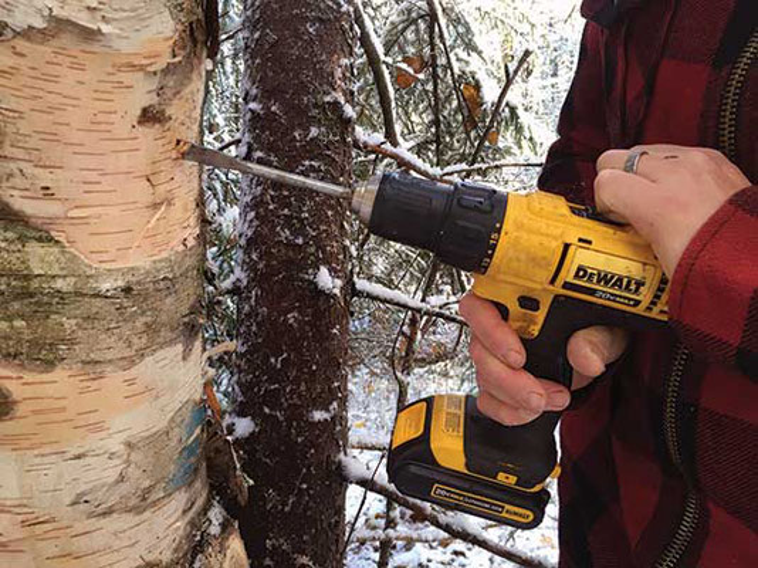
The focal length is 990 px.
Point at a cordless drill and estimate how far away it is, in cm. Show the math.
Location: (525, 287)
Opposite edges: (470, 185), (534, 526)
Size in pixels = sqrt((534 - 470)**2 + (526 - 185)**2) = 347 px
Actual size ~ 20.8 cm
Depth = focal length * actual size / size in pixels = 990 * 20.8 / 347 = 59.3 cm
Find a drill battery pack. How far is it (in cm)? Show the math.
Location: (473, 460)
Opposite edges: (393, 435), (544, 484)
Size in pixels = sqrt((544 - 393)**2 + (484 - 435)**2) = 159 px
Actual size ~ 11.1 cm
Depth = focal length * actual size / size in pixels = 990 * 11.1 / 159 = 69.1 cm
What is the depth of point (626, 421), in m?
0.65
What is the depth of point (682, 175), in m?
0.54
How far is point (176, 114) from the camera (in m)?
0.50
